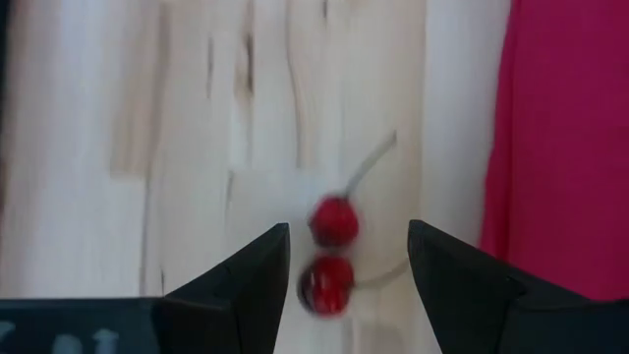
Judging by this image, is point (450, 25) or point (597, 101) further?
point (450, 25)

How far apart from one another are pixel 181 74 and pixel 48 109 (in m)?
0.083

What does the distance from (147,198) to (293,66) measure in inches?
3.78

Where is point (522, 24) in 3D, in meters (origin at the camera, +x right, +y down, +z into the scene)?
(0.078, -0.060, 0.120)

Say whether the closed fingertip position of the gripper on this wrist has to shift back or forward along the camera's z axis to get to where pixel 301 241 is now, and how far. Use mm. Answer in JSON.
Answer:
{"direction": "forward", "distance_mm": 31}

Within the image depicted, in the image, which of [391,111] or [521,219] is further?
[391,111]

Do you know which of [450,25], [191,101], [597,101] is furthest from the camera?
[191,101]

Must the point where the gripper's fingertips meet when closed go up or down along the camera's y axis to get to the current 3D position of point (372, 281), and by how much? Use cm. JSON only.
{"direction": "down", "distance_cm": 2.3}

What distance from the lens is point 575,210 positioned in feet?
0.360

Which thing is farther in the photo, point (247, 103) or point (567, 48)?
point (247, 103)

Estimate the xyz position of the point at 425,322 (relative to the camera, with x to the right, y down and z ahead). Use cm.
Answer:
(4.3, 5.7, 12.8)

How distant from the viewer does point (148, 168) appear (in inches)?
6.23

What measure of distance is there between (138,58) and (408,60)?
0.444ft

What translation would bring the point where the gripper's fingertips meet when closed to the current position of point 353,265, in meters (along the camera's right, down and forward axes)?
(0.005, 0.017, 0.025)

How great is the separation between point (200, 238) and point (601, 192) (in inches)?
6.34

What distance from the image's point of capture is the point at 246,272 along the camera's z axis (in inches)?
2.72

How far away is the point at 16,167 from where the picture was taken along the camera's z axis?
0.575 ft

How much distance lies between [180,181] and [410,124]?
110 millimetres

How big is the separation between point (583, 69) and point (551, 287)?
92mm

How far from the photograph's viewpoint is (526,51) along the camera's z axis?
11.8cm

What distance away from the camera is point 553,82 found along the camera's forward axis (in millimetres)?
113

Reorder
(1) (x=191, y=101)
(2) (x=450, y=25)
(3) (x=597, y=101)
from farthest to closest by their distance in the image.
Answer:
(1) (x=191, y=101)
(2) (x=450, y=25)
(3) (x=597, y=101)

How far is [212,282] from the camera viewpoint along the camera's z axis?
0.212ft

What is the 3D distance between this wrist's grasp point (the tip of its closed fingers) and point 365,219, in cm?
2.8

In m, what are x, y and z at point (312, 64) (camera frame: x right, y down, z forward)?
(-0.002, -0.053, 0.144)

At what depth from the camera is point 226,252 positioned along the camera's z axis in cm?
14.7

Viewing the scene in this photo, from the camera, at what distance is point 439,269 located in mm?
83
